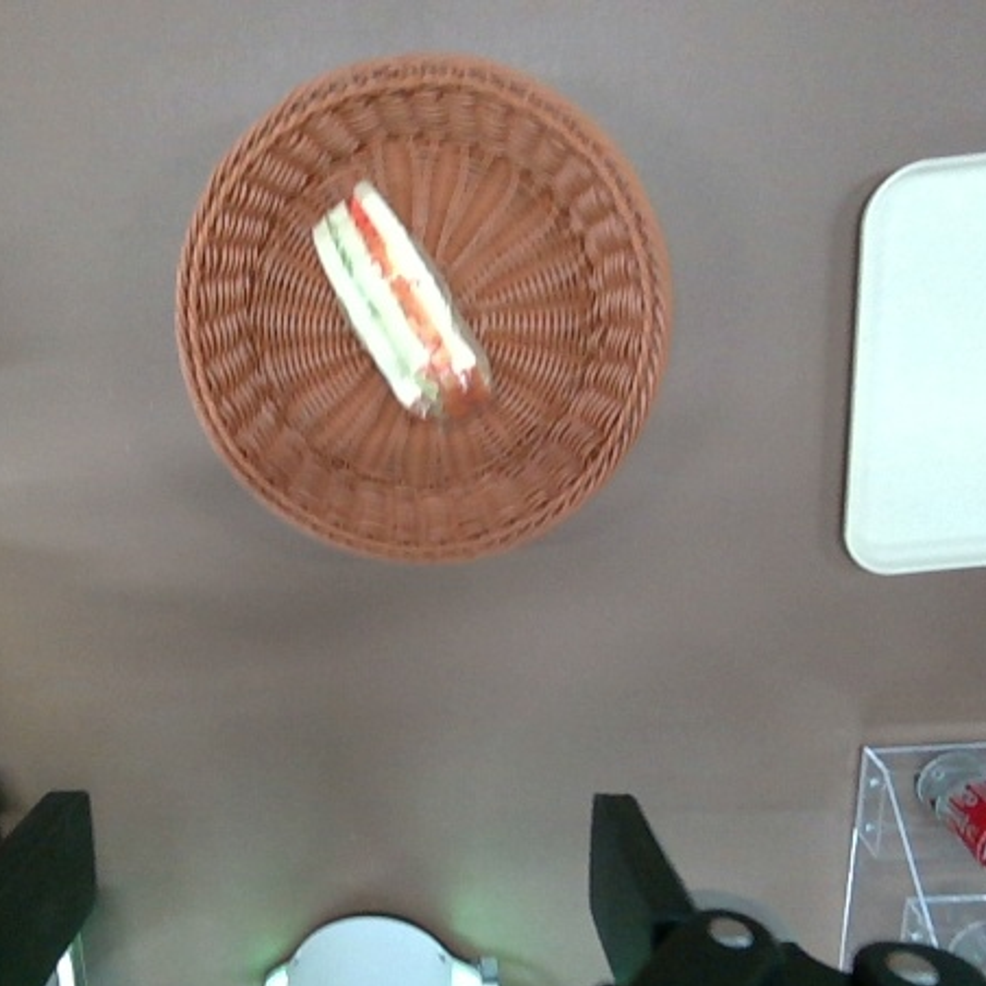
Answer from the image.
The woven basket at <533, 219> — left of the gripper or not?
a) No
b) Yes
a)
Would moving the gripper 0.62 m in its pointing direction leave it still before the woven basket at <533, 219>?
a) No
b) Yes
a)
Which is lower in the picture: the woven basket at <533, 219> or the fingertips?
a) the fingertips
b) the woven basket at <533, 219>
a)
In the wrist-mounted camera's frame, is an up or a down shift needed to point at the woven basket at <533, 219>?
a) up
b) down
a)
